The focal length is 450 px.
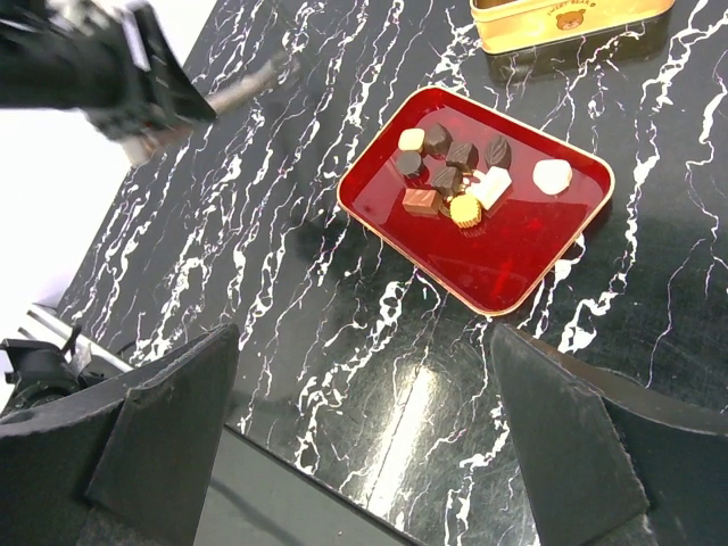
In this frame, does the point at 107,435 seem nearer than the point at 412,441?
Yes

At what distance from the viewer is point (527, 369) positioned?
0.387ft

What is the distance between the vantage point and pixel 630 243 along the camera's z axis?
1.193 ft

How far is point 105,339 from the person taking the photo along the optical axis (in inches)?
24.16

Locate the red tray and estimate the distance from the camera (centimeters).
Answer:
[512, 256], 40.1 centimeters

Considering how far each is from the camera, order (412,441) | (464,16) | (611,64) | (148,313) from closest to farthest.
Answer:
(412,441), (611,64), (464,16), (148,313)

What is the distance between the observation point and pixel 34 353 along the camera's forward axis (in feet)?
1.46

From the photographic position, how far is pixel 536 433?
0.368ft

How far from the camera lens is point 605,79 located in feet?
1.37

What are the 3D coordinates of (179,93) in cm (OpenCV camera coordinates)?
(-17.3, -16.8, 40.4)

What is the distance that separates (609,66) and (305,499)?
0.50m

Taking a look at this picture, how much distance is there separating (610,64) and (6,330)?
2.971 feet

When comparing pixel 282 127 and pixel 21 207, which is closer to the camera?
pixel 282 127

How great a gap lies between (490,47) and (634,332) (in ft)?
1.08

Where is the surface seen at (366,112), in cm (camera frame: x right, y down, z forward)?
(-0.2, -20.0, 53.7)

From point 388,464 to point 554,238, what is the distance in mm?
247

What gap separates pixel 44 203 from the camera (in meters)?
0.69

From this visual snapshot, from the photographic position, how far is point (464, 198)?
0.42 metres
